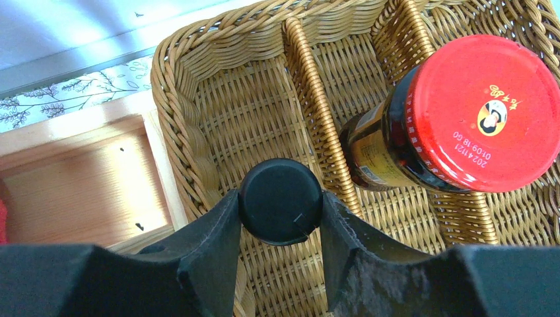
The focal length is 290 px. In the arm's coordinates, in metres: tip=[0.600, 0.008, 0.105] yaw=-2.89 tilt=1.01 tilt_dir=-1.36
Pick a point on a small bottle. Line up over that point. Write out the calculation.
Small bottle: pixel (280, 192)
Where the gripper would land: (280, 195)
Offset right in the image: about -0.002 m
Offset up in the image: about 0.000 m
Image right, in the arm's axes = (cos(yaw), sin(yaw)) = (cos(-2.89), sin(-2.89)) = (-0.969, -0.249)
Image up, in the arm's axes = (-sin(yaw), cos(yaw)) = (0.249, -0.969)
Move = offset right * image right + offset up * image up = -0.002 * (-0.969, -0.249) + 0.000 * (0.249, -0.969) = (0.002, 0.000) m
Goal = tip + move = (0.600, 0.008) + (0.002, 0.000) = (0.602, 0.008) m
Length of the move = sqrt(0.002^2 + 0.000^2) = 0.002 m
Lined up to begin with (within 0.02 m)? 0.002 < 0.02, so yes
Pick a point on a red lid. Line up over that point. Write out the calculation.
Red lid: pixel (485, 112)
Where the gripper would land: (280, 195)
Offset right in the image: about 0.081 m
Offset up in the image: about 0.033 m
Image right, in the arm's axes = (cos(yaw), sin(yaw)) = (cos(-2.89), sin(-2.89)) = (-0.969, -0.249)
Image up, in the arm's axes = (-sin(yaw), cos(yaw)) = (0.249, -0.969)
Move = offset right * image right + offset up * image up = 0.081 * (-0.969, -0.249) + 0.033 * (0.249, -0.969) = (-0.070, -0.052) m
Goal = tip + move = (0.600, 0.008) + (-0.070, -0.052) = (0.530, -0.044) m
Length of the move = sqrt((-0.070)^2 + (-0.052)^2) = 0.087 m
Lined up to begin with (within 0.02 m)? 0.087 >= 0.02, so no
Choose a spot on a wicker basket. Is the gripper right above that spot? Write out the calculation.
Wicker basket: pixel (198, 86)
Where the gripper would land: (280, 195)
Offset right in the image: about -0.066 m
Offset up in the image: about 0.090 m
Image right, in the arm's axes = (cos(yaw), sin(yaw)) = (cos(-2.89), sin(-2.89)) = (-0.969, -0.249)
Image up, in the arm's axes = (-sin(yaw), cos(yaw)) = (0.249, -0.969)
Move = offset right * image right + offset up * image up = -0.066 * (-0.969, -0.249) + 0.090 * (0.249, -0.969) = (0.086, -0.071) m
Goal = tip + move = (0.600, 0.008) + (0.086, -0.071) = (0.686, -0.063) m
Length of the move = sqrt(0.086^2 + (-0.071)^2) = 0.112 m
Lined up (within 0.02 m)? 0.112 >= 0.02, so no
